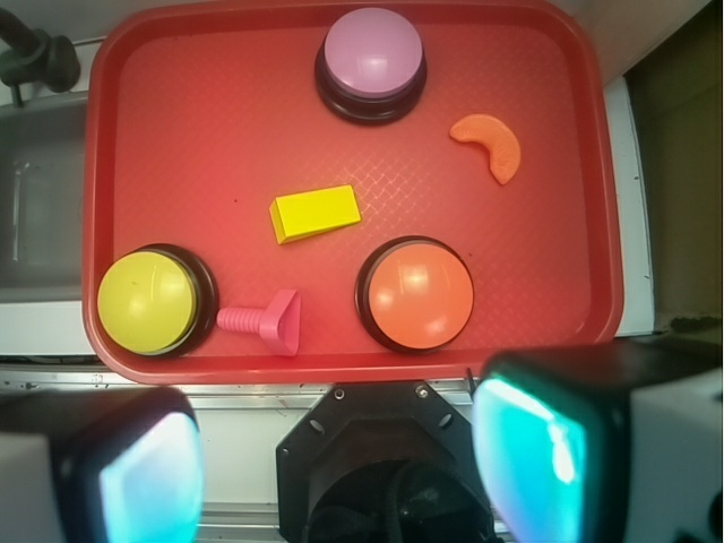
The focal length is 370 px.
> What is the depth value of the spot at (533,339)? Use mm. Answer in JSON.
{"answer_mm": 298}
